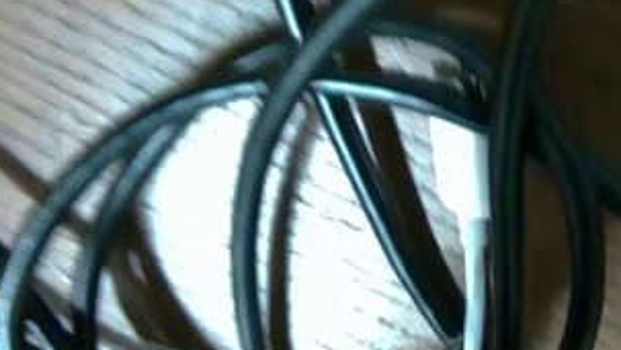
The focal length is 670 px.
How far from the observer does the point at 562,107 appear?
9.4 centimetres

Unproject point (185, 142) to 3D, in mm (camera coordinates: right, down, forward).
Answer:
(-20, -5, 115)

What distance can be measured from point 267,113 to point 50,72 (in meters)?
0.038

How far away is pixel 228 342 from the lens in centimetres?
12.9

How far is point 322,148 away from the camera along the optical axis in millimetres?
108

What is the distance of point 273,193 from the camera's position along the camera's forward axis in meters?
0.113

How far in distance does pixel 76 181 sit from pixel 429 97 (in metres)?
0.061

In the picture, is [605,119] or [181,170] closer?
[605,119]

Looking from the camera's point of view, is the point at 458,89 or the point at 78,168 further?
the point at 78,168

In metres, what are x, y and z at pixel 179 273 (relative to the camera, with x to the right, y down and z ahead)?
(-0.023, 0.018, 0.126)

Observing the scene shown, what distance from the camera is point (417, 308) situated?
0.376ft

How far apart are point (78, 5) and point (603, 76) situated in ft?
0.261

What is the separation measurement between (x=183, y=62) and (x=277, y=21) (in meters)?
0.017

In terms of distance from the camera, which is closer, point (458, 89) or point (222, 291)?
point (458, 89)

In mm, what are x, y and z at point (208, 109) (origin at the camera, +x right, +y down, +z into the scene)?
(-16, -10, 111)

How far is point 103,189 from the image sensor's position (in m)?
0.122

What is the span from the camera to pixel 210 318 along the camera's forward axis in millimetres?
128

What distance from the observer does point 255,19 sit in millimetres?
102

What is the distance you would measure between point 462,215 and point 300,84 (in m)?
0.032

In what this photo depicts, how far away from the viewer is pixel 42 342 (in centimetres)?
13.1

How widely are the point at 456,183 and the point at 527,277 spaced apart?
0.85 inches
